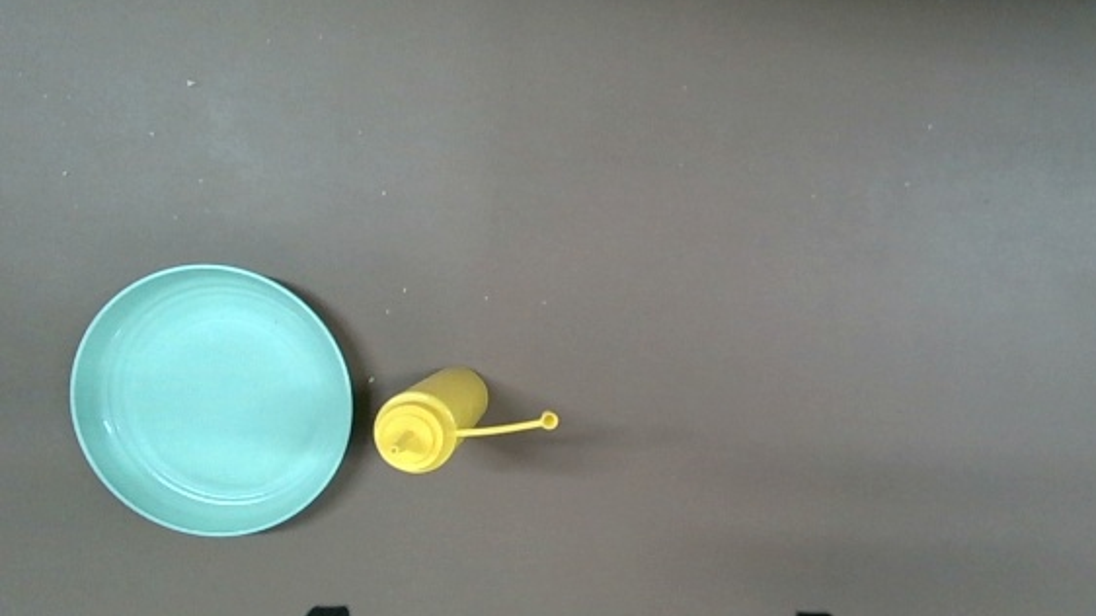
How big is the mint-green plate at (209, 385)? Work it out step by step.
True span ~ 19.6 cm
Opposite edges: (71, 400), (350, 400)
Apparent span = 350 - 71 = 279 px
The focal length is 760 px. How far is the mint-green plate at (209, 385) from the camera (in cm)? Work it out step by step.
Distance from the camera = focal length * true span / apparent span = 760 * 19.6 / 279 = 53.4 cm
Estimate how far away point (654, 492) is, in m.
0.584
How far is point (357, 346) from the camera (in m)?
0.561
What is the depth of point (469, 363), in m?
0.567
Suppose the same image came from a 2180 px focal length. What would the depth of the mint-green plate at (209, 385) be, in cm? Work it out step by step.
Distance from the camera = focal length * true span / apparent span = 2180 * 19.6 / 279 = 153.1 cm
